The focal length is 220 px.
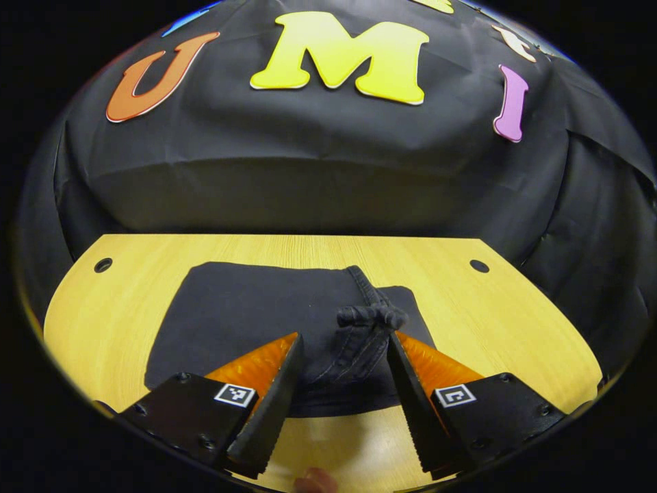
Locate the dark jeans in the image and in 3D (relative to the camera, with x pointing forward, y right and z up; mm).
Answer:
[243,322], at (230, -102, -99)

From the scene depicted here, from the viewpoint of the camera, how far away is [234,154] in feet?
1.236

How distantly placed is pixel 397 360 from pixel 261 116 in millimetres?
465

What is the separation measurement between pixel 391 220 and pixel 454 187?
19.8cm

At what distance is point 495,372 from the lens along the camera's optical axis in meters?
0.185

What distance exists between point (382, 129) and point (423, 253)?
0.325 m

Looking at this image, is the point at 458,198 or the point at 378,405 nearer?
the point at 378,405

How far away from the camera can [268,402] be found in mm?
67

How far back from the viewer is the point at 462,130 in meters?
0.385

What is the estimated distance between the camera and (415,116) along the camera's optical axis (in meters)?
0.366

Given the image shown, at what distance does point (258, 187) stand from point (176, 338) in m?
0.354

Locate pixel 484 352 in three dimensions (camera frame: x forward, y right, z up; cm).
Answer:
(21.9, 22.0, -17.5)

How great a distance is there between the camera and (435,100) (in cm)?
34.2

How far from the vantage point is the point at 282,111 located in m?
0.343

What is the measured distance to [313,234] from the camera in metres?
0.522

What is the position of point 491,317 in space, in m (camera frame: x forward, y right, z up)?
(0.284, 0.278, -0.140)

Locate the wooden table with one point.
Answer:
(118,322)

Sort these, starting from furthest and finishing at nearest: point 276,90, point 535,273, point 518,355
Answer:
1. point 535,273
2. point 276,90
3. point 518,355

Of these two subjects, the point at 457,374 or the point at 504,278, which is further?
the point at 504,278
